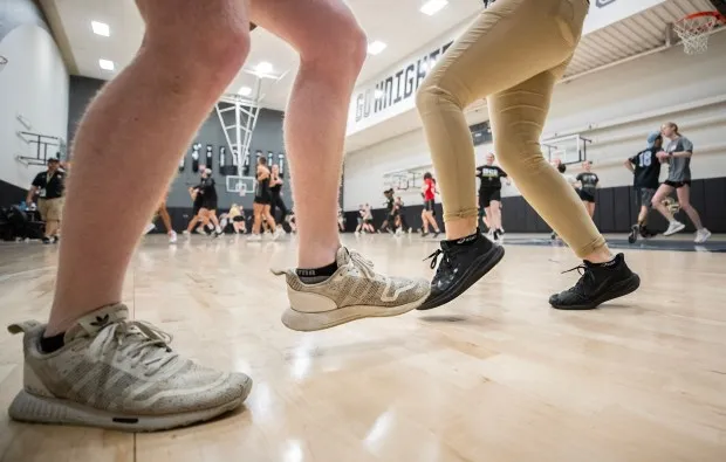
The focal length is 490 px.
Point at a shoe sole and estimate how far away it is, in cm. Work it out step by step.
Position in the image: (109, 419)
Edge pixels: (8, 412), (240, 405)
Apparent span = √((240 - 8)² + (412 - 405)²) = 232 px
True span ≈ 27.9 cm
Depth = focal length · true span / apparent span = 490 · 27.9 / 232 = 58.9 cm
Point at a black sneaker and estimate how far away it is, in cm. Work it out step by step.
Position in the image: (597, 285)
Edge pixels: (550, 304), (631, 271)
Apparent span = √((631 - 550)² + (304 - 271)²) = 87 px
True span ≈ 21.9 cm
Depth = focal length · true span / apparent span = 490 · 21.9 / 87 = 123.3 cm
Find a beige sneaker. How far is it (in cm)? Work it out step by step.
Position in the image: (118, 379)
Edge pixels: (25, 367), (247, 393)
Apparent span = √((247 - 25)² + (393 - 367)²) = 224 px
True span ≈ 27.4 cm
Depth = focal length · true span / apparent span = 490 · 27.4 / 224 = 59.9 cm
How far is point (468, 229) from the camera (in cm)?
119.6
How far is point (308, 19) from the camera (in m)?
0.897
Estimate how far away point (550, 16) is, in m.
1.109
